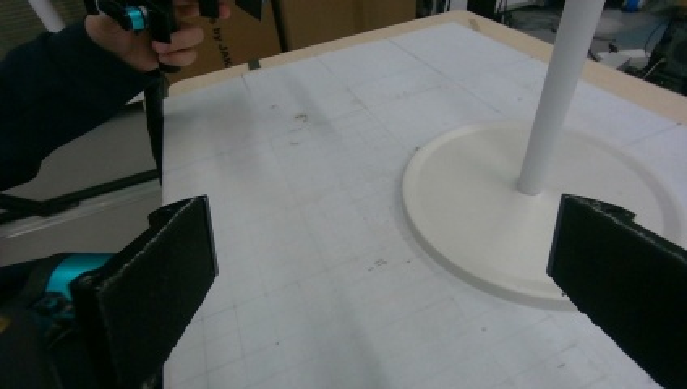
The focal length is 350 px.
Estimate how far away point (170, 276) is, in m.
0.07
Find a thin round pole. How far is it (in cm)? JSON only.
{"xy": [576, 28], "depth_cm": 20.2}
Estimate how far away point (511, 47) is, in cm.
51.7
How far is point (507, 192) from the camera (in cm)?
28.6
